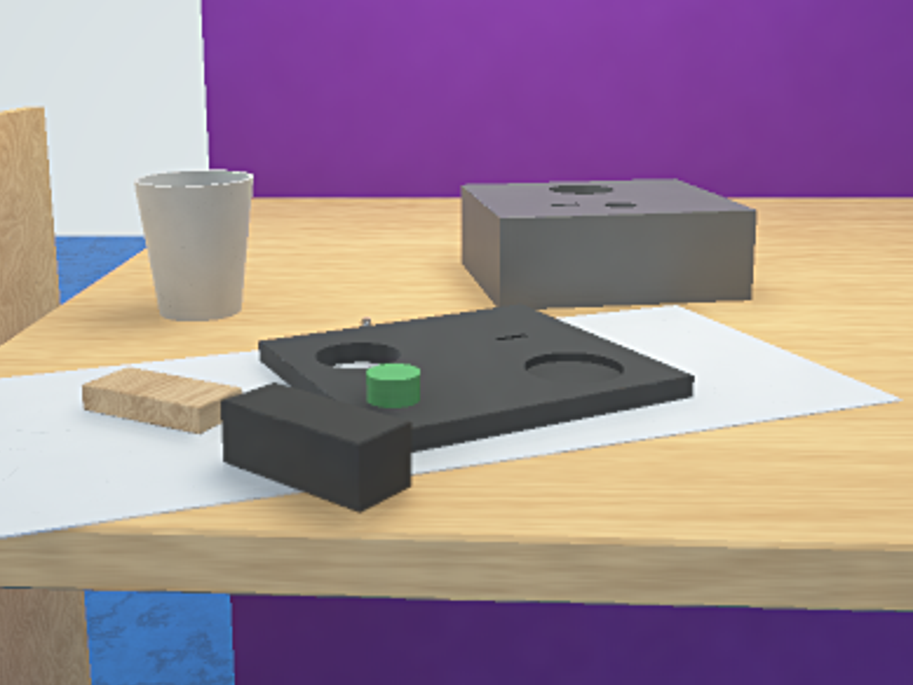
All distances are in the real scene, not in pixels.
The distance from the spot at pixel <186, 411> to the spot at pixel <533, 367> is 0.197 metres.
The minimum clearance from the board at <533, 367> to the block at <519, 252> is 0.034 metres.
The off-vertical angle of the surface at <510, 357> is 90°.
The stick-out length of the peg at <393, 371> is 0.014 metres.
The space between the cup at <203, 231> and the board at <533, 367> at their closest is 0.104 metres.
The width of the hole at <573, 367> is 0.055 metres.
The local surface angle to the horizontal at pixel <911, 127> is 90°.
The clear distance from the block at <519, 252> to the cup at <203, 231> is 0.171 metres.
